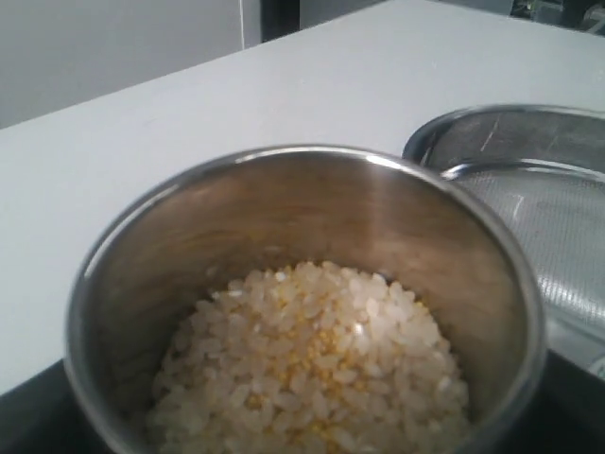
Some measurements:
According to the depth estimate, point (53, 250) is 10.2 in from the camera.
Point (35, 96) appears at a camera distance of 31.9 in.
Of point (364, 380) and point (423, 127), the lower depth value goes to point (364, 380).
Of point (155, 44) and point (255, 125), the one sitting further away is point (155, 44).
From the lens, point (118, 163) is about 13.1 in away.
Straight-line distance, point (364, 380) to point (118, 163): 11.7 in.
